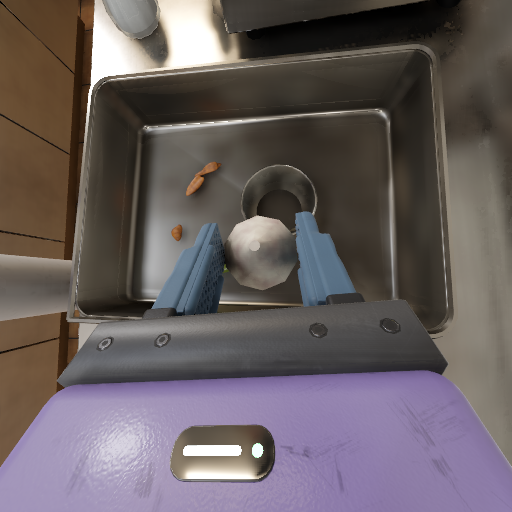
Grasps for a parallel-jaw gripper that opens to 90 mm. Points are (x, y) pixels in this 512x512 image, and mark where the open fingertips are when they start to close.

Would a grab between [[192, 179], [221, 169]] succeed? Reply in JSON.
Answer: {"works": false, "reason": "finger_hits_object"}

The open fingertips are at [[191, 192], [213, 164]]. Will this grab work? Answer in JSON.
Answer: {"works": false, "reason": "too_narrow"}

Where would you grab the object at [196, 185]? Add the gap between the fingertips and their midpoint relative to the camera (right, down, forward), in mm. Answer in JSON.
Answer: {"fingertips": [[193, 169], [213, 188]], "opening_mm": 38, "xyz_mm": [-68, -99, 292]}

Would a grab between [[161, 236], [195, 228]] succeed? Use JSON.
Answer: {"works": true}

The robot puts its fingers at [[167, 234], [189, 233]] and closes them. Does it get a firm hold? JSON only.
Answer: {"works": true}

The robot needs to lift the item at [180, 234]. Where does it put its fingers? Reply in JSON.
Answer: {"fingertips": [[165, 234], [191, 231]]}

